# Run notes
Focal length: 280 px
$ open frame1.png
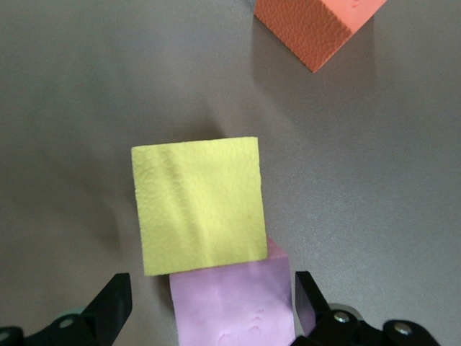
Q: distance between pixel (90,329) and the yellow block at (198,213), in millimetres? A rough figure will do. Looks like 62mm.
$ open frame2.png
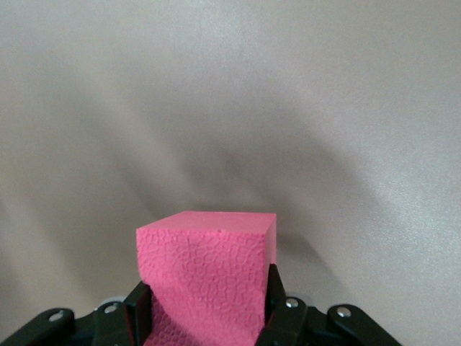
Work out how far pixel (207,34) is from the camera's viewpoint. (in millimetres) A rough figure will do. About 220mm.
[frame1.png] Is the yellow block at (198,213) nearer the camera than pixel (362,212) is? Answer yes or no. Yes
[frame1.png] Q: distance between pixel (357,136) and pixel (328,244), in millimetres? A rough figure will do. I get 80mm.
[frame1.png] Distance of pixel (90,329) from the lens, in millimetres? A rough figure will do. Roughly 106mm.
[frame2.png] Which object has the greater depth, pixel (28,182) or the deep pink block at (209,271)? Pixel (28,182) is the farther one.
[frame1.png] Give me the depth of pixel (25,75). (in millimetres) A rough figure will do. I'd estimate 188mm.
